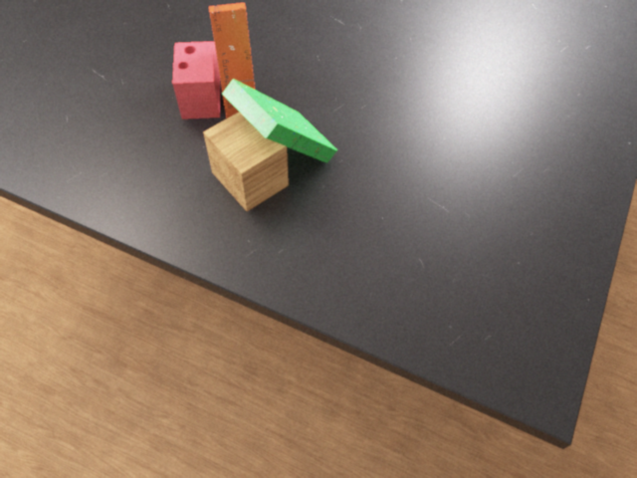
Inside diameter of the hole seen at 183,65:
1.6cm
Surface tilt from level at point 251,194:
90 degrees
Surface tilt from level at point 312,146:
90 degrees
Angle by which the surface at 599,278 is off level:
0 degrees
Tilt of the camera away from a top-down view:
31 degrees
